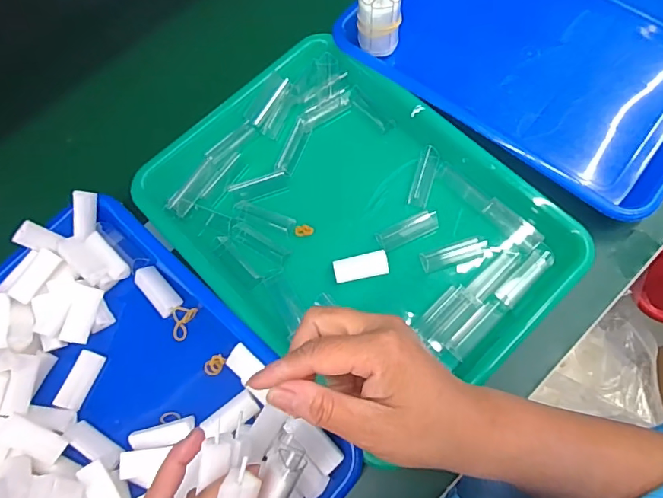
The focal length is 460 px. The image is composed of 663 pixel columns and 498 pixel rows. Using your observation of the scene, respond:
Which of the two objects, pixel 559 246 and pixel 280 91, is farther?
pixel 280 91

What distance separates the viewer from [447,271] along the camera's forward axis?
0.397 meters

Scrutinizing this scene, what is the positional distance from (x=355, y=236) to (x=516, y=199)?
141mm

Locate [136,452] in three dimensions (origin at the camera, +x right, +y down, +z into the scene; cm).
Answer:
(-14.3, 15.0, 34.2)

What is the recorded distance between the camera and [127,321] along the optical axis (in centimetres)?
40.7

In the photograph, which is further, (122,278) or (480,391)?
(122,278)

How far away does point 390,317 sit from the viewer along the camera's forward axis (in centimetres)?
26.8

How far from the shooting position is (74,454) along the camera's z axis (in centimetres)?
34.6

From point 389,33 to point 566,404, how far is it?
61.9cm

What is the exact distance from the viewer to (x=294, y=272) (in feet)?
1.312

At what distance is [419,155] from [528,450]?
0.871 ft

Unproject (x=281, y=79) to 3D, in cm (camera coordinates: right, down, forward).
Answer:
(-4.8, -16.3, 44.8)

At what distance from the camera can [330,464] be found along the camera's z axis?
318 millimetres

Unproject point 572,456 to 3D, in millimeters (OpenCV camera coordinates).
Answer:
(135, 116, 260)

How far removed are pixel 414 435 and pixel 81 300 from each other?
11.34 inches

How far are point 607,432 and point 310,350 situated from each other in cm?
18.8

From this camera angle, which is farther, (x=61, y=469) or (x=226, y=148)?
(x=226, y=148)

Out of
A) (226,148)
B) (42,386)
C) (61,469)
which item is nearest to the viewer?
(61,469)

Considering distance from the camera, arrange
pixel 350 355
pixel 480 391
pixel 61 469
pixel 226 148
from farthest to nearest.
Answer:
pixel 226 148
pixel 61 469
pixel 480 391
pixel 350 355

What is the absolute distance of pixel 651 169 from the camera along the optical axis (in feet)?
1.313

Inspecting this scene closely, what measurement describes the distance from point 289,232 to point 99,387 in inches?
7.88

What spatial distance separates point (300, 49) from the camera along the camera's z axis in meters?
0.453

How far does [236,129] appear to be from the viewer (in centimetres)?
44.6
